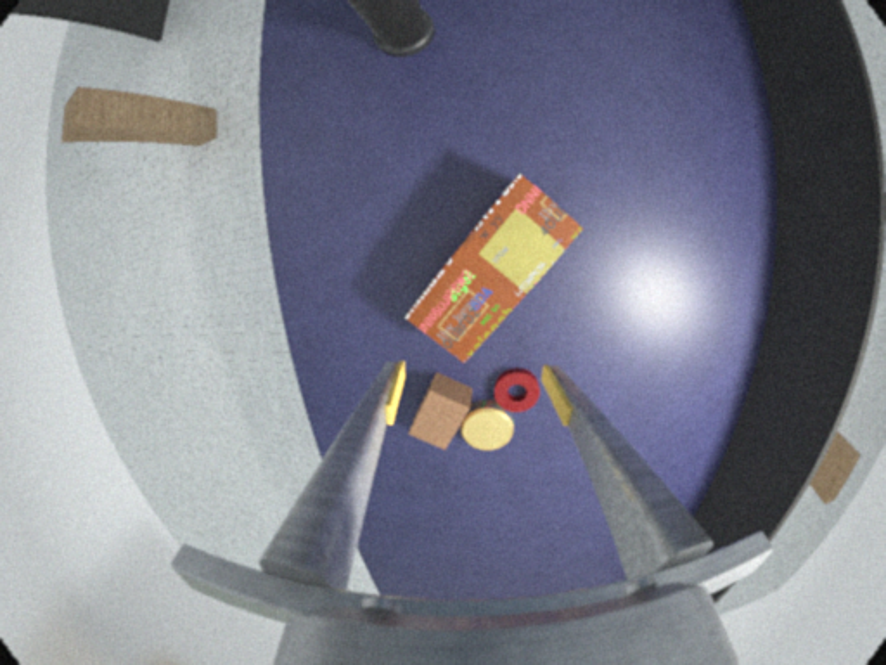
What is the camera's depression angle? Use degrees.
about 68 degrees
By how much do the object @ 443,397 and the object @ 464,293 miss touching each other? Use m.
about 0.077 metres
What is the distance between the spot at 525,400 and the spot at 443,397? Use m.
about 0.132 metres
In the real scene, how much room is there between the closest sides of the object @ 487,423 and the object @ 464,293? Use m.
about 0.109 metres
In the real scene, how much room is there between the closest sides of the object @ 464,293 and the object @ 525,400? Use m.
about 0.078 metres
